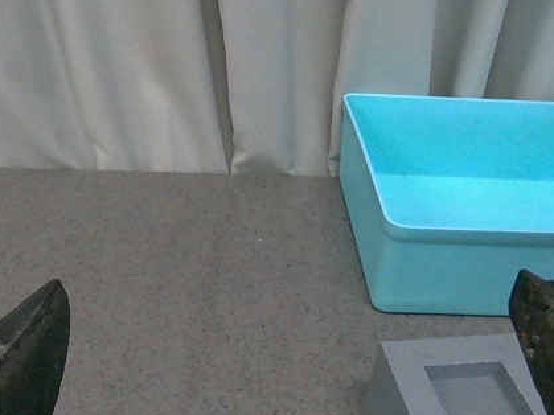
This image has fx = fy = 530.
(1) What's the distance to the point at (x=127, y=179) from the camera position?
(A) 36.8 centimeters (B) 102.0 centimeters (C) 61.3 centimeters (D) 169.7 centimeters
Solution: C
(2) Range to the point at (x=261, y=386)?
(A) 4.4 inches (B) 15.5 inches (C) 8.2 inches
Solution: B
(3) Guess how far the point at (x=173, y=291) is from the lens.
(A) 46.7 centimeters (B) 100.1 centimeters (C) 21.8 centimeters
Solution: A
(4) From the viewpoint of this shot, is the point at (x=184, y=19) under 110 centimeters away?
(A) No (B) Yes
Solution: B
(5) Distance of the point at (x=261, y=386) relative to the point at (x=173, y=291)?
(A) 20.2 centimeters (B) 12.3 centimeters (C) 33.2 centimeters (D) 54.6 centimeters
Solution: B
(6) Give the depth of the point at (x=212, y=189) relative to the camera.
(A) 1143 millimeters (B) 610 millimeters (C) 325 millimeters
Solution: B
